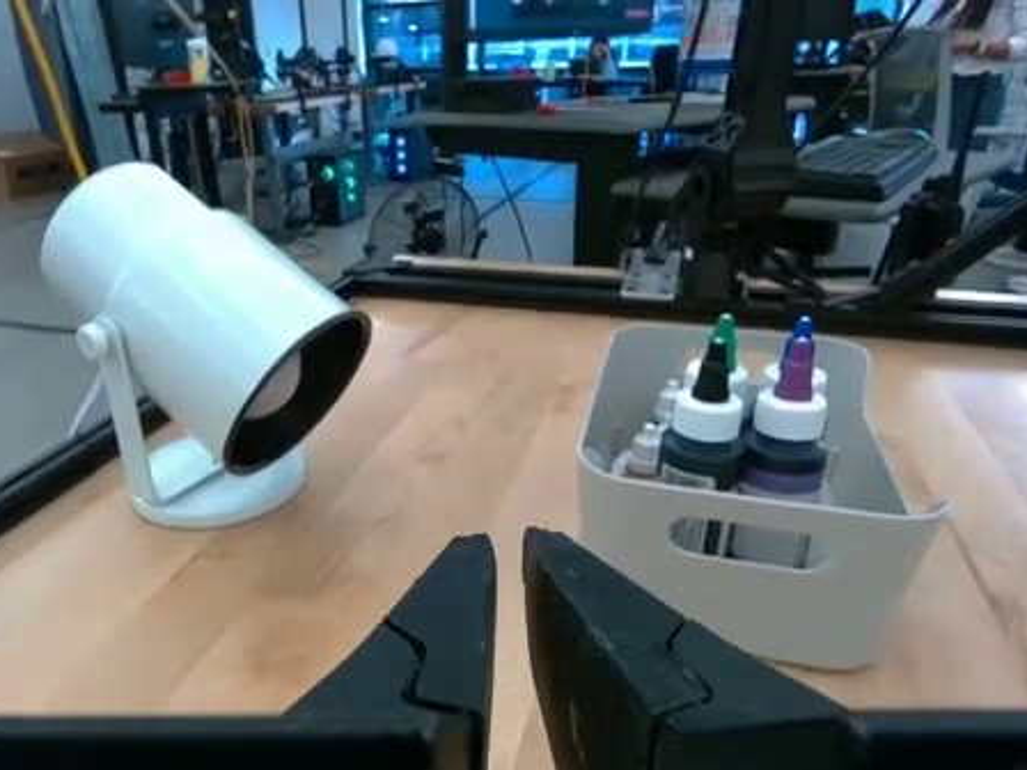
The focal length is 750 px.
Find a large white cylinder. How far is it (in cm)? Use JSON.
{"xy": [246, 340], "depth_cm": 35.5}
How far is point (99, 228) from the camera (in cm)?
37.3
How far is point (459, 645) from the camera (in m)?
0.070
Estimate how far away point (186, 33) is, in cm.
387.9
